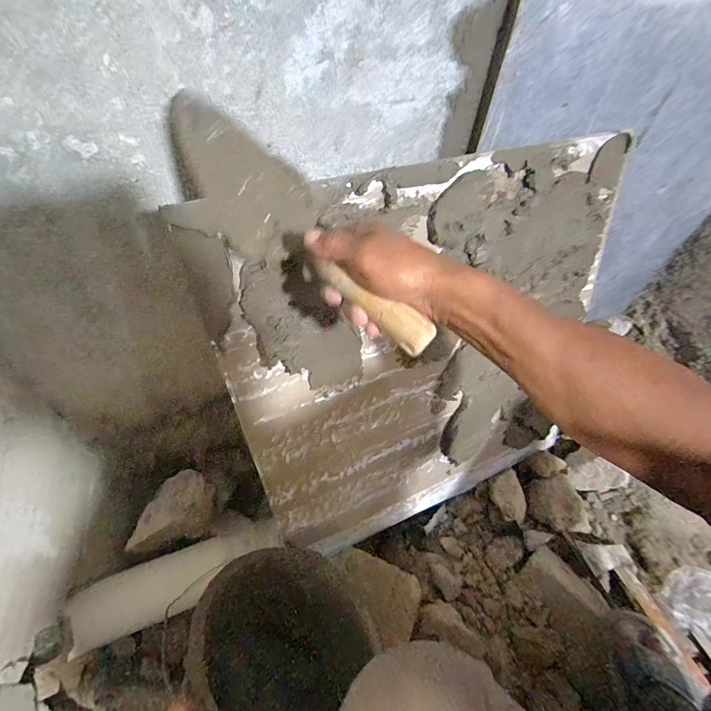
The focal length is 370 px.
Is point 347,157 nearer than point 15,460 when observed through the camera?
Yes

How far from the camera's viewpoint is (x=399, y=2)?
331 millimetres

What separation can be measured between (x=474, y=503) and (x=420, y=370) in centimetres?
42.5

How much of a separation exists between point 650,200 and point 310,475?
2.486 feet

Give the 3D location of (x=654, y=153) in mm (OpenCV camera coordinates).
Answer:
(447, -303, 548)

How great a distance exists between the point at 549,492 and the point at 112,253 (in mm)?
827

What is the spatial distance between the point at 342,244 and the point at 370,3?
235 mm

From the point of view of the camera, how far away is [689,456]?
0.243 metres

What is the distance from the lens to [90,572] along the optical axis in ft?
1.847

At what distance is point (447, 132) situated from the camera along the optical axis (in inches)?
17.18

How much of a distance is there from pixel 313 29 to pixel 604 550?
2.890 feet

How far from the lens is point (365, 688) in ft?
0.862

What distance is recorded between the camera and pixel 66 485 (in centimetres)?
55.5

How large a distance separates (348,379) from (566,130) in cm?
42.1

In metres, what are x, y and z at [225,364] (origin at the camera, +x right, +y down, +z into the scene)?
(-0.145, 0.010, 0.407)

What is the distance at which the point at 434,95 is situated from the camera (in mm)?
404

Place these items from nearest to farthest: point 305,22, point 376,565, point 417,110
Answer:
point 305,22
point 417,110
point 376,565

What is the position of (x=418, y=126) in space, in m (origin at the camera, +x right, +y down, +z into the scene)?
(0.073, -0.266, 0.425)

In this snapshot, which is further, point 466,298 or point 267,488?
point 267,488

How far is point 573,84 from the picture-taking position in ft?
1.384

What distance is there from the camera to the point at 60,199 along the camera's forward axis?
0.361 meters

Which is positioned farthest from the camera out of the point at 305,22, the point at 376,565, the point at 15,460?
the point at 376,565

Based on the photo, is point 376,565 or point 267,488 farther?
point 376,565
